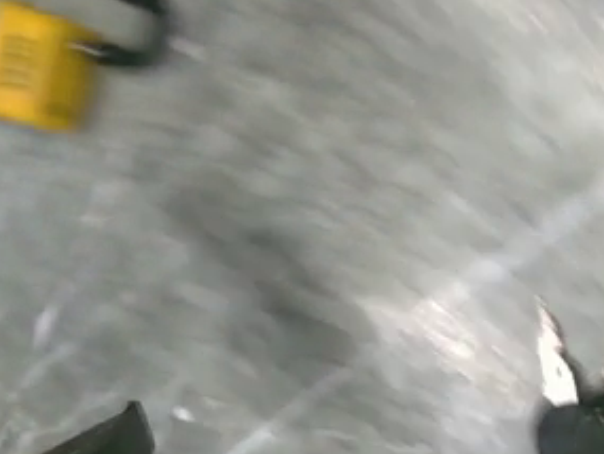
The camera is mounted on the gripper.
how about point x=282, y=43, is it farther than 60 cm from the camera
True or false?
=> false
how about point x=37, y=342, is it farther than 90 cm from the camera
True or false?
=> false
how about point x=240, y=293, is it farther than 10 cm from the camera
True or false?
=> true
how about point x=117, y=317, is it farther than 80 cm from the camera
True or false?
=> false
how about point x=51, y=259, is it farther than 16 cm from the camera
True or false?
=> true
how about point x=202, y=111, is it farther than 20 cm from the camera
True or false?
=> true
